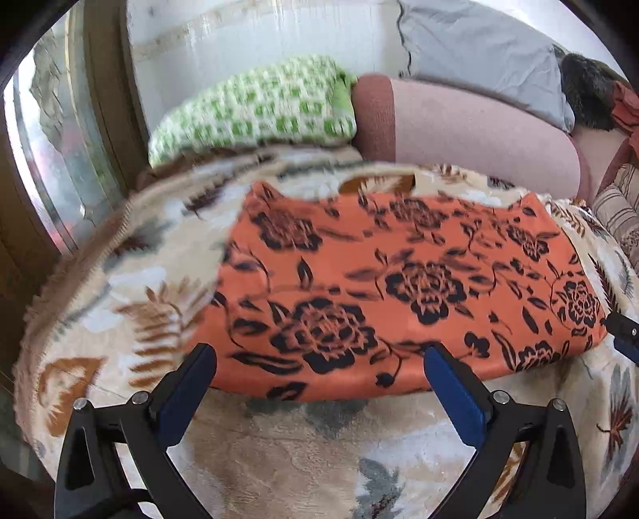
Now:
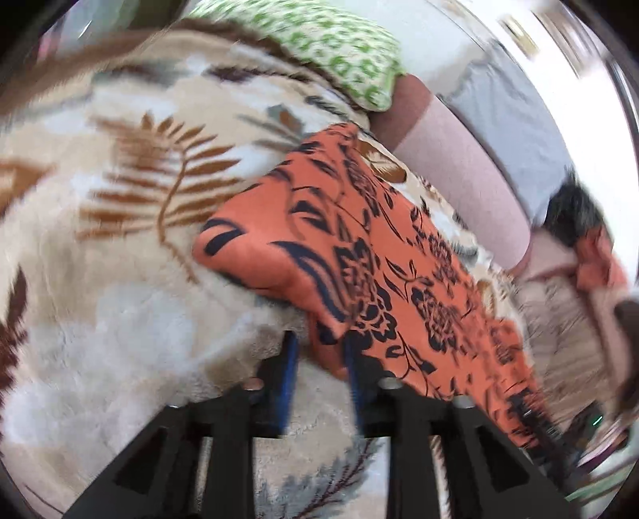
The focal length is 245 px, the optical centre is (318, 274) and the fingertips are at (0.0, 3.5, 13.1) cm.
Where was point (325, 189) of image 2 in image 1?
[251, 290]
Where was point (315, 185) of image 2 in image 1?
[242, 295]
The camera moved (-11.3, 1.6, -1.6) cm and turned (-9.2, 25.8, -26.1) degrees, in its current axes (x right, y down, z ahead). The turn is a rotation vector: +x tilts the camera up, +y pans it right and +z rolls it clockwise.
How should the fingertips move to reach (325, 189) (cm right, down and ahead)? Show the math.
Match in image 1: (251, 290)
Lens distortion: small
Corrected for the turn = (251, 290) rotated by (9.2, -25.8, 26.1) degrees = (117, 180)
Disparity in x = 117 - 325 = -208 px
Pixels from centre = 117 - 318 = -201 px
Depth = (focal length * move right - pixels from centre * move ahead) / disparity = (245 * (-11.3) - (-201) * (-1.6)) / (-208) = (-2768.5 - 321.6) / (-208) = -3090.1 / (-208) = 14.9 cm
Right of the camera ≈ 0.4 cm
Down from the camera ≈ -5.5 cm
Offset = (right, down, depth) - fingertips = (0.4, -5.5, 14.9) - (0.0, 3.5, 13.1) = (0.4, -9.0, 1.8) cm
Between the fingers? no
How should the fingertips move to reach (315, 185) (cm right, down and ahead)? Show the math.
Match in image 1: (242, 295)
Lens distortion: small
Corrected for the turn = (242, 295) rotated by (9.2, -25.8, 26.1) degrees = (100, 179)
Disparity in x = 100 - 315 = -215 px
Pixels from centre = 100 - 318 = -218 px
Depth = (focal length * move right - pixels from centre * move ahead) / disparity = (245 * (-11.3) - (-218) * (-1.6)) / (-215) = (-2768.5 - 348.8) / (-215) = -3117.3 / (-215) = 14.5 cm
Right of the camera ≈ -0.2 cm
Down from the camera ≈ -5.6 cm
Offset = (right, down, depth) - fingertips = (-0.2, -5.6, 14.5) - (0.0, 3.5, 13.1) = (-0.2, -9.1, 1.4) cm
Between the fingers? no
